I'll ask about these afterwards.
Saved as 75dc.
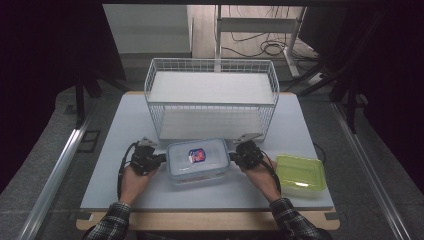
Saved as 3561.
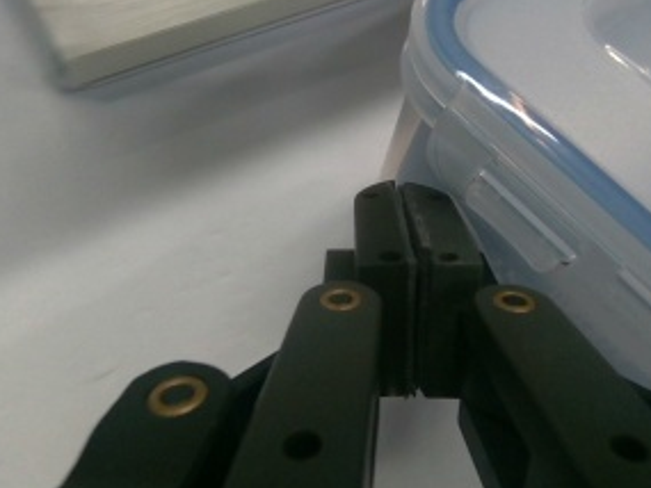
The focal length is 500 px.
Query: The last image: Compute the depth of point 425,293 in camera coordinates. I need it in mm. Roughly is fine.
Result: 83
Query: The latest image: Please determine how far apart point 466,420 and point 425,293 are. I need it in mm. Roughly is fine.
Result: 22
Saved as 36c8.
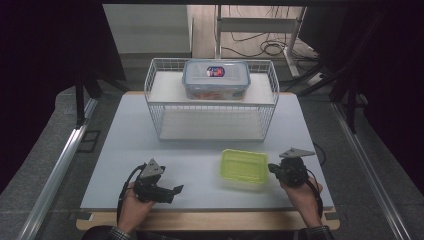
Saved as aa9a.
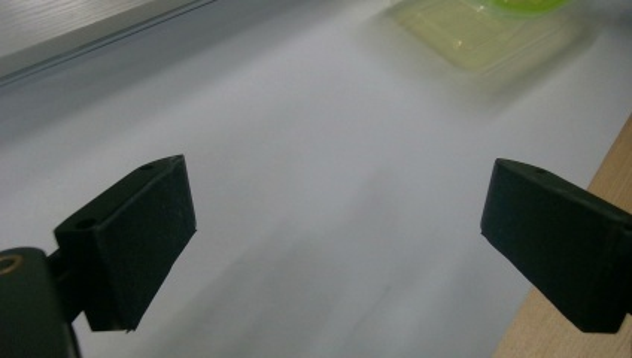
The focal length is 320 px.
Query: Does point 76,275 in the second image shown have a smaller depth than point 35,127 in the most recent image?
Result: Yes
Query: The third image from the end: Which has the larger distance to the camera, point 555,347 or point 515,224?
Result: point 515,224
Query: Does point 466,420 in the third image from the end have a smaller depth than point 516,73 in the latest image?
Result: Yes
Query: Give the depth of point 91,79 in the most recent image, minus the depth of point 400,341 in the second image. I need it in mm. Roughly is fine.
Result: 93
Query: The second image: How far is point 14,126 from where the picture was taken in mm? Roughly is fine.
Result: 140
